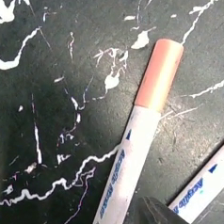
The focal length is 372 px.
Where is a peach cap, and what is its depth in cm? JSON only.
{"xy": [160, 71], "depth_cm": 15.8}
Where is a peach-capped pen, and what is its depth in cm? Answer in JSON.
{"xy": [118, 205], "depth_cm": 16.7}
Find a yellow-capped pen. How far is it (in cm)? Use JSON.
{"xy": [212, 186], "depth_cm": 16.5}
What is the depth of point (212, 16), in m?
0.162
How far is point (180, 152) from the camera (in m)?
0.172
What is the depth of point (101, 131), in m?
0.171
